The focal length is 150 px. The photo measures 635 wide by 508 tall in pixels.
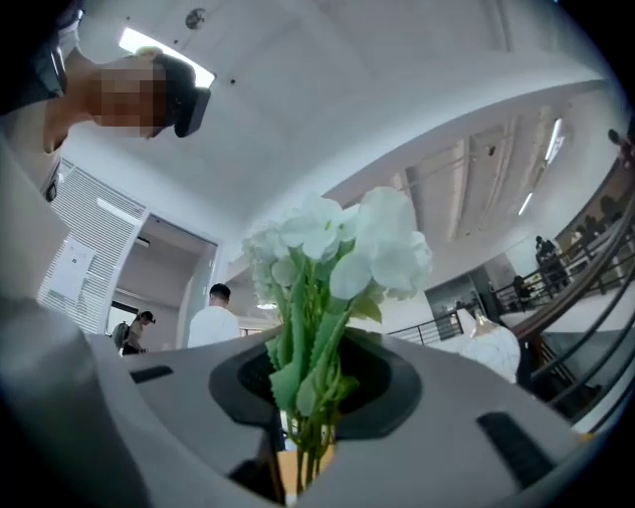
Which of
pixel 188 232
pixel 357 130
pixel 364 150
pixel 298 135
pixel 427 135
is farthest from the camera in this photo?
pixel 298 135

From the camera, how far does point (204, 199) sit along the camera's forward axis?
178.0cm

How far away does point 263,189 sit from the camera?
2.092 meters

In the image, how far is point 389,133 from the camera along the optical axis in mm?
910

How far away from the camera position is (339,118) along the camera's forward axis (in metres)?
1.403

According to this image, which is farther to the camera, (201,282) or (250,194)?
(250,194)

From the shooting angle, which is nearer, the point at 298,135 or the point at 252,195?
the point at 298,135

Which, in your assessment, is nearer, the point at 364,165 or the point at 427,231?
the point at 364,165

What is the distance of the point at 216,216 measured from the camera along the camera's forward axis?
1828mm

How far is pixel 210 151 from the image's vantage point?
1578 mm

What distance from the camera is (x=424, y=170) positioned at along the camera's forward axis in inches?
94.81

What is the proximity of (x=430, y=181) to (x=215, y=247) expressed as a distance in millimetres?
4212

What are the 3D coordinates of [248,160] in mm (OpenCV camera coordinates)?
(-979, -1343, 1844)

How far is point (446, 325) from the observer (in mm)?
3932

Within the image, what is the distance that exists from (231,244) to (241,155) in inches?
49.99

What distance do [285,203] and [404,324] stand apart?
5.602m

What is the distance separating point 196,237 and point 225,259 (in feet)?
1.432

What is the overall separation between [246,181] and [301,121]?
1.157 m

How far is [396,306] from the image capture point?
5096 mm

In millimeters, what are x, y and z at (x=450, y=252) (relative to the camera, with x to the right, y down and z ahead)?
(4888, -55, 4520)

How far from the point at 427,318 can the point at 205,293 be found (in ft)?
20.078

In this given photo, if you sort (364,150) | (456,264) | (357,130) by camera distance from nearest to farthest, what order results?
(364,150), (357,130), (456,264)

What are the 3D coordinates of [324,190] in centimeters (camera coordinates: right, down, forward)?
(5.0, -48.6, 109.8)
